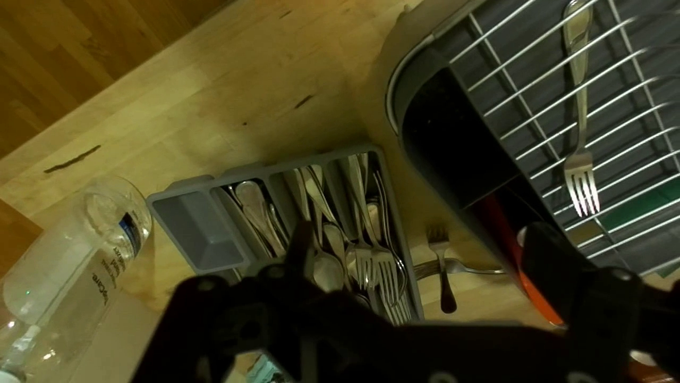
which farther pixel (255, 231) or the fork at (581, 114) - Pixel (255, 231).
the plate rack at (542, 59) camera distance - 0.324 metres.
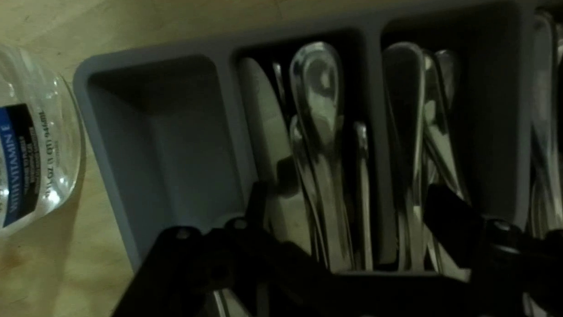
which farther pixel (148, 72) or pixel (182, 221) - Pixel (182, 221).
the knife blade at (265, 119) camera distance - 0.156 metres.
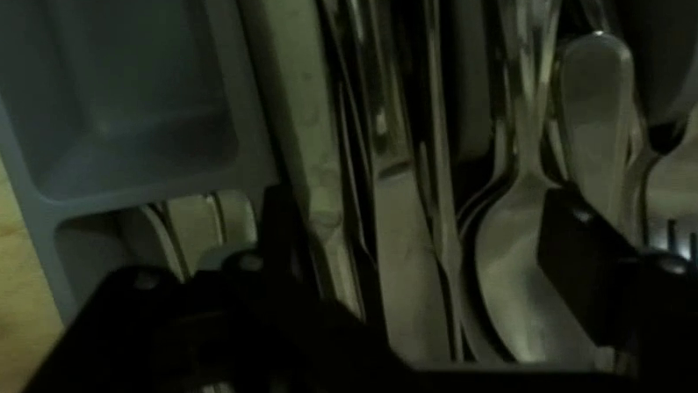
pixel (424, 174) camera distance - 0.197 metres.
